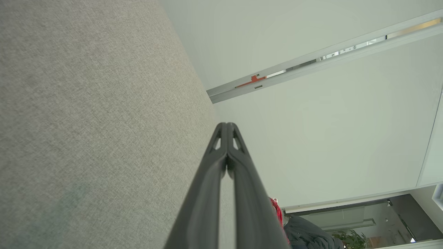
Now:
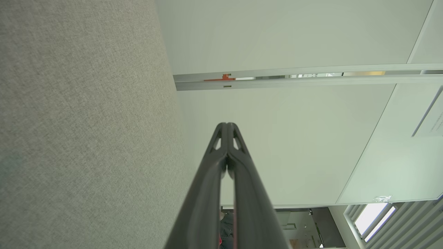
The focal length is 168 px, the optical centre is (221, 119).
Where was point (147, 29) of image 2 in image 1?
[176, 57]
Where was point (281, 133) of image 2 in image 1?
[329, 119]
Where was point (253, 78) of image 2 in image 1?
[284, 71]
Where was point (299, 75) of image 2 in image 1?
[335, 53]
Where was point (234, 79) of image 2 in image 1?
[265, 77]
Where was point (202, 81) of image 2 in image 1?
[233, 88]
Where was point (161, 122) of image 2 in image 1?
[205, 133]
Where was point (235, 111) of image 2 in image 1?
[273, 109]
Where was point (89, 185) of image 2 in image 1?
[160, 193]
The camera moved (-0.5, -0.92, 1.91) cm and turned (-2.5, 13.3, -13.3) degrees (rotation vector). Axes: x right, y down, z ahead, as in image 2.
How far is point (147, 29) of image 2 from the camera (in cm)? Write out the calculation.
Match in image 1: (176, 57)
Lens distortion: small
Corrected for the turn = (176, 57) rotated by (2.5, -13.3, 13.3) degrees = (148, 28)
Shift in x = 148 - 147 = 1 px, too small to triangulate
Depth by eye: about 28.3 cm
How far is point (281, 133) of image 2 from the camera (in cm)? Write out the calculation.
Match in image 1: (329, 119)
Lens distortion: small
Corrected for the turn = (329, 119) rotated by (2.5, -13.3, 13.3) degrees = (279, 130)
Shift in y = 130 - 133 = -3 px, too small to triangulate
Depth by eye: about 82.5 cm
